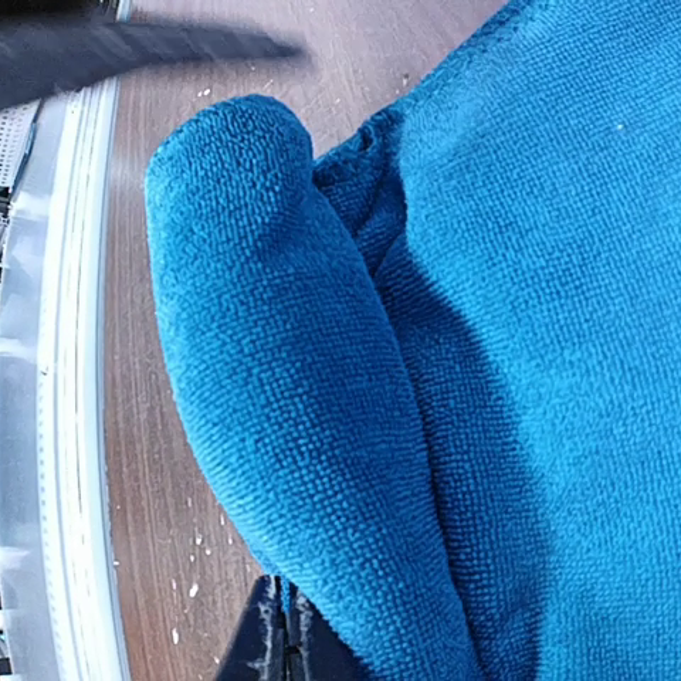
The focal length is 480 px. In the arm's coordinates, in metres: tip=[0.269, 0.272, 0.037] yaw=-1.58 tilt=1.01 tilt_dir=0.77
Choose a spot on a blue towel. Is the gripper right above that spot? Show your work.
Blue towel: at (444, 334)
Spot straight below the gripper: (352, 576)
Gap right in the image ≈ 0.033 m
Gap up in the image ≈ 0.052 m
Image right, in the arm's axes = (cos(yaw), sin(yaw)) = (cos(-1.58), sin(-1.58)) = (-0.009, -1.000)
Image up, in the arm's axes = (-sin(yaw), cos(yaw)) = (1.000, -0.009)
Move = gap right · image right + gap up · image up = 0.033 · (-0.009, -1.000) + 0.052 · (1.000, -0.009) = (0.052, -0.033) m
Goal = tip + move = (0.269, 0.272) + (0.052, -0.033) = (0.321, 0.239) m
Distance to move = √(0.052² + (-0.033)²) = 0.062 m
Lined up (within 0.02 m)? 0.062 ≥ 0.02, so no
